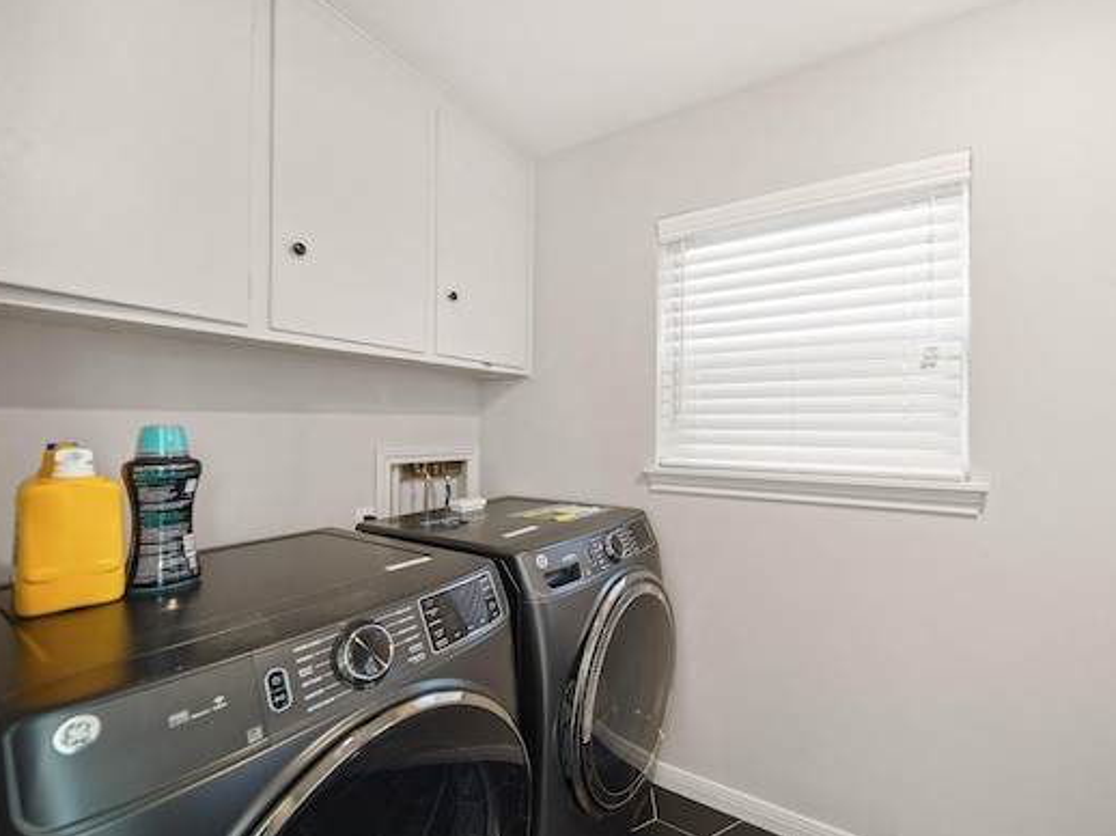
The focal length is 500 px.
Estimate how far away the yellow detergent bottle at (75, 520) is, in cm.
79.3
